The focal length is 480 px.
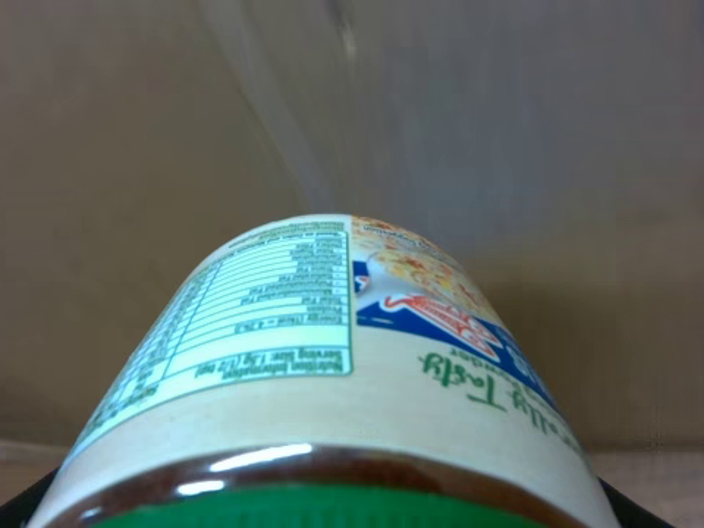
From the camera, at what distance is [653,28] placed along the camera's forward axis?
14.0 centimetres

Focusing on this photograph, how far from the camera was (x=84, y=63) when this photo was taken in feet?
0.629

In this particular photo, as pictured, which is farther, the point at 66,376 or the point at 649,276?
the point at 66,376

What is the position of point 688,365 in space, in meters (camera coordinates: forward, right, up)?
(0.204, 0.141, -0.043)

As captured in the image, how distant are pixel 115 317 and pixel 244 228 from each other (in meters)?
0.134

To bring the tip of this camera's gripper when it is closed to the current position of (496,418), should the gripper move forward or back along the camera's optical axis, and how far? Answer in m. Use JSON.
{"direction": "back", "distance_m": 0.036}

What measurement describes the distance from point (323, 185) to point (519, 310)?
10.0 cm

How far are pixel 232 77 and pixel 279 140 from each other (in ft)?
0.096

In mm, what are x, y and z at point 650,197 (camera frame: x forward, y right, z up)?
(169, 103, 23)

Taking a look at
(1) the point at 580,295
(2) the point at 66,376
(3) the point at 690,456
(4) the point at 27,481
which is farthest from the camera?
(4) the point at 27,481

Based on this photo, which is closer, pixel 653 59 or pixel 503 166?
pixel 653 59

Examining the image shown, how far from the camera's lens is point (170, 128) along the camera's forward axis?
200mm

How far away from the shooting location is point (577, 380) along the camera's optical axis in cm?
22.4

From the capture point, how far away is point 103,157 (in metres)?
0.219

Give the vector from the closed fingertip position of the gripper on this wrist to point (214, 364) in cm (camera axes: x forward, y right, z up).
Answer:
(-3.2, -1.4, 2.1)

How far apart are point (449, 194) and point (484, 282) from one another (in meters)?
0.044

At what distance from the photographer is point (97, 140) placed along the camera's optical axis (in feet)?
0.701

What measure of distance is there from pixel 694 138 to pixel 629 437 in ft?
0.493

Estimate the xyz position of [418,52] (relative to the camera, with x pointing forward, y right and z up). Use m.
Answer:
(0.158, 0.022, 0.070)

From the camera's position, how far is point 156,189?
0.728 ft

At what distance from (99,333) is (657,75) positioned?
32.9 cm

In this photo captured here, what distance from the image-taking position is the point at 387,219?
0.651 feet

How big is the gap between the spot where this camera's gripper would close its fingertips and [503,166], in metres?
0.121

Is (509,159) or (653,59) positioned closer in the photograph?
(653,59)

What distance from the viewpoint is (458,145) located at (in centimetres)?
17.4

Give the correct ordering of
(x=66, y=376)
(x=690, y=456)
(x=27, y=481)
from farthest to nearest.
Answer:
(x=27, y=481)
(x=66, y=376)
(x=690, y=456)

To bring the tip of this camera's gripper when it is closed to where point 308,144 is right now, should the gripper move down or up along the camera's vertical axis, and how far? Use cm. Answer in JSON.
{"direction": "up", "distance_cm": 8.2}
